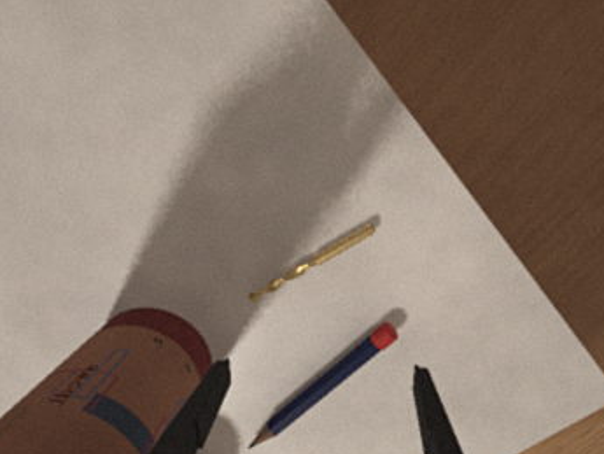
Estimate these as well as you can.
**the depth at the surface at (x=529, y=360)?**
approx. 17.5 centimetres

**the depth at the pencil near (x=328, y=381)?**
approx. 18.4 centimetres

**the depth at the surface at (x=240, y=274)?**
approx. 18.2 centimetres

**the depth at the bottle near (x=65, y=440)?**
approx. 12.9 centimetres

